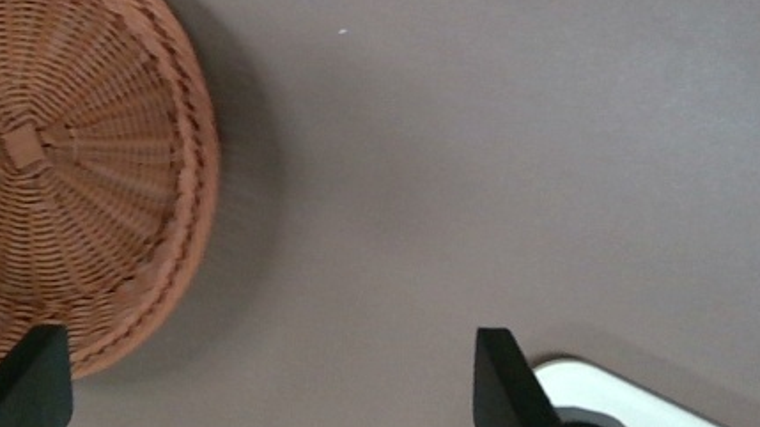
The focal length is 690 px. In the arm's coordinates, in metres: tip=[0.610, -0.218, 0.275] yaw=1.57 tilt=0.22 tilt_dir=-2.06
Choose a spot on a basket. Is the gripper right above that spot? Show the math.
Basket: at (4, 140)
Where the gripper would land: (390, 171)
Offset right in the image ≈ -0.257 m
Offset up in the image ≈ 0.018 m
Image right, in the arm's axes = (cos(yaw), sin(yaw)) = (cos(1.57), sin(1.57)) = (0.001, 1.000)
Image up, in the arm's axes = (-sin(yaw), cos(yaw)) = (-1.000, 0.001)
Move = offset right × image right + offset up × image up = -0.257 × (0.001, 1.000) + 0.018 × (-1.000, 0.001) = (-0.018, -0.257) m
New position = tip + move = (0.610, -0.218) + (-0.018, -0.257) = (0.592, -0.475) m
Distance to move = √((-0.018)² + (-0.257)²) = 0.258 m
Lined up (within 0.02 m)? 0.258 ≥ 0.02, so no
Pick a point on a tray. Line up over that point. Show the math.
Tray: at (679, 410)
Where the gripper would land: (390, 171)
Offset right in the image ≈ 0.172 m
Offset up in the image ≈ -0.140 m
Image right, in the arm's axes = (cos(yaw), sin(yaw)) = (cos(1.57), sin(1.57)) = (0.001, 1.000)
Image up, in the arm's axes = (-sin(yaw), cos(yaw)) = (-1.000, 0.001)
Move = offset right × image right + offset up × image up = 0.172 × (0.001, 1.000) + (-0.140) × (-1.000, 0.001) = (0.140, 0.172) m
New position = tip + move = (0.610, -0.218) + (0.140, 0.172) = (0.750, -0.046) m
Distance to move = √(0.140² + 0.172²) = 0.222 m
Lined up before moving (within 0.02 m)? 0.222 ≥ 0.02, so no
